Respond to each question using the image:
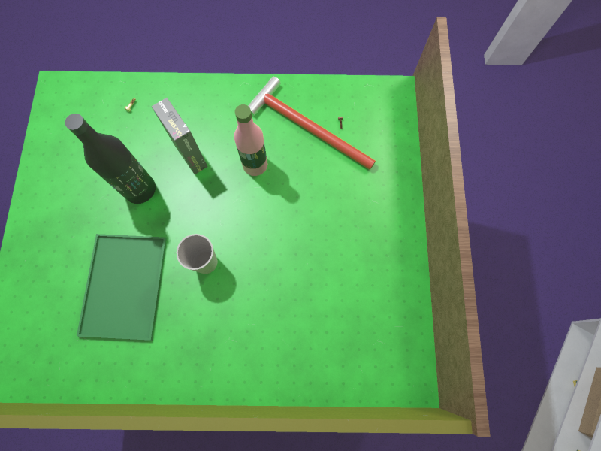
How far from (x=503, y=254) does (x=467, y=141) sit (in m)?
0.560

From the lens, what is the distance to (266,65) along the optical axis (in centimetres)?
215.1

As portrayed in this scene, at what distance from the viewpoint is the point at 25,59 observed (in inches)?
84.80

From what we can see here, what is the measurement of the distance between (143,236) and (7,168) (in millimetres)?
1481

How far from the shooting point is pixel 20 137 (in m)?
2.030

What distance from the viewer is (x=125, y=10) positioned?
2.243m

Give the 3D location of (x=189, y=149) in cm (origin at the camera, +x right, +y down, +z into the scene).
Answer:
(-23.4, -16.0, 89.9)

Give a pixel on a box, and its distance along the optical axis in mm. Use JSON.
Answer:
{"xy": [179, 135], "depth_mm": 841}

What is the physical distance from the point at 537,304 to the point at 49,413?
1806 millimetres

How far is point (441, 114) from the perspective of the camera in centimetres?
87.0

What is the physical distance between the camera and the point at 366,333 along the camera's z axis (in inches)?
35.44

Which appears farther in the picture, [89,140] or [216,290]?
[216,290]

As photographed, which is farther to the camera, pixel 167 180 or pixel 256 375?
pixel 167 180

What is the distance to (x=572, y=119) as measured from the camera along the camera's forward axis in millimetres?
2071

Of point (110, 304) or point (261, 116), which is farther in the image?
point (261, 116)

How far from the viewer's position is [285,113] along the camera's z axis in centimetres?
102.7

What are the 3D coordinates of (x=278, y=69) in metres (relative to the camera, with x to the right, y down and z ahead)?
(-0.112, -0.786, 2.145)

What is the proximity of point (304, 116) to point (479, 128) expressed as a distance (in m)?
1.353
